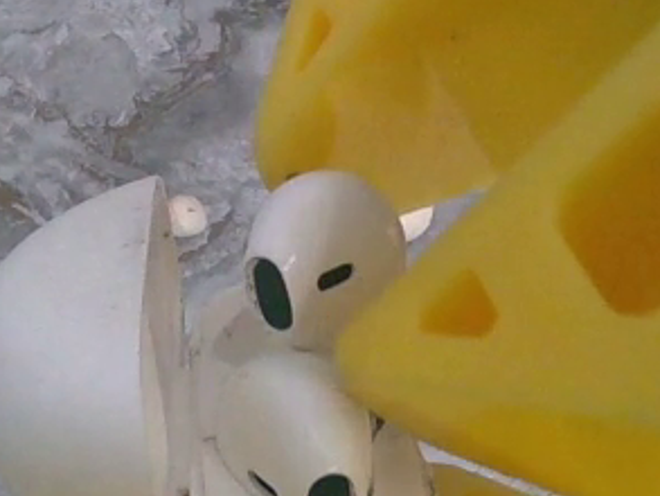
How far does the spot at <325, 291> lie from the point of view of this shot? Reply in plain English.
The distance between the lens and the spot at <325, 291> is 0.073 metres.
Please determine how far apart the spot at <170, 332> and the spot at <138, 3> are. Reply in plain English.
The distance from the spot at <170, 332> to the spot at <138, 3> is 0.359 metres.
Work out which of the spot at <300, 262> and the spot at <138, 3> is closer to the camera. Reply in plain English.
Looking at the spot at <300, 262> and the spot at <138, 3>, the camera sits closer to the spot at <300, 262>.
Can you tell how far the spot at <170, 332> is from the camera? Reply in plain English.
The range from the camera to the spot at <170, 332> is 0.076 metres.
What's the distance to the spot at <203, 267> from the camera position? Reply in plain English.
From where the picture was taken, the spot at <203, 267> is about 0.313 metres away.
